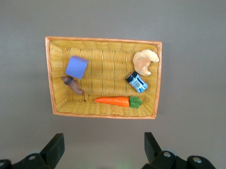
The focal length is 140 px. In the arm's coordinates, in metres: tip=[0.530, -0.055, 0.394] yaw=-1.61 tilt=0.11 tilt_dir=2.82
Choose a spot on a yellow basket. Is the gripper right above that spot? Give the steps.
Yellow basket: at (102, 40)
Spot straight below the gripper: (113, 78)
Gap right in the image: about -0.032 m
Gap up in the image: about 0.139 m
Image right, in the arm's axes = (cos(yaw), sin(yaw)) = (cos(-1.61), sin(-1.61)) = (-0.039, -0.999)
Image up, in the arm's axes = (-sin(yaw), cos(yaw)) = (0.999, -0.039)
Move = gap right * image right + gap up * image up = -0.032 * (-0.039, -0.999) + 0.139 * (0.999, -0.039) = (0.140, 0.027) m
Goal = tip + move = (0.530, -0.055) + (0.140, 0.027) = (0.670, -0.028) m
Distance to move = sqrt(0.140^2 + 0.027^2) = 0.143 m
Lined up (within 0.02 m)? 0.143 >= 0.02, so no
